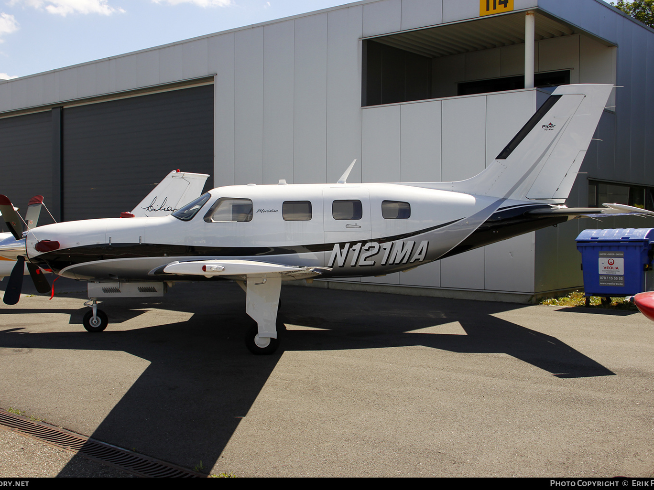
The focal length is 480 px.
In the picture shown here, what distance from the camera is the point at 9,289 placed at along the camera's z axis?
320 inches

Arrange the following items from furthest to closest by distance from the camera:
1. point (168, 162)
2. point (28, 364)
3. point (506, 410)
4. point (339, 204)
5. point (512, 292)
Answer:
point (168, 162) → point (512, 292) → point (339, 204) → point (28, 364) → point (506, 410)

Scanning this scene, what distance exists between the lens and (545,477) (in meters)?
3.44

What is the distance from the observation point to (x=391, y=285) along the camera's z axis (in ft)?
43.0

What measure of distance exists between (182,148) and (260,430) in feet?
47.7

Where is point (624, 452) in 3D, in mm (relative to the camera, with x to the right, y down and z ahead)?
(2372, 1656, 3858)

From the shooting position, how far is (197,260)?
7603 millimetres

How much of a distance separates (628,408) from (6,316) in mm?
10914

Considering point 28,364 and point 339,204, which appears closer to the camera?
point 28,364

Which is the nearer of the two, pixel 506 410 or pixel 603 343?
pixel 506 410

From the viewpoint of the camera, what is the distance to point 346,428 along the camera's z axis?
4.38m

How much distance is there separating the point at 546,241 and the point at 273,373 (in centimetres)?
822

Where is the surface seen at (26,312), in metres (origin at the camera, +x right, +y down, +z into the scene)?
(-6.55, 1.46, 10.40)

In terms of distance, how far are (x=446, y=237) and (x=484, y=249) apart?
4121 millimetres

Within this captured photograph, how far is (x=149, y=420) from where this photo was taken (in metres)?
4.59

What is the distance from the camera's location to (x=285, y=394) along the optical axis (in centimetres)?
532

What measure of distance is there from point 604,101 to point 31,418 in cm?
949

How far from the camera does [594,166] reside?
12985 millimetres

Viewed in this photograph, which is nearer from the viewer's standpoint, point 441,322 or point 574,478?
point 574,478

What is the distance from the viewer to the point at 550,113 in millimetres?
8465

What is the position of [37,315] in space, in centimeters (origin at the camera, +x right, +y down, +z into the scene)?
(-603, 148, 993)

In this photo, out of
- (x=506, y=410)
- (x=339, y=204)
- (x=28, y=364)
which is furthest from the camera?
(x=339, y=204)

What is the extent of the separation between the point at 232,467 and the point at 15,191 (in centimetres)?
2308
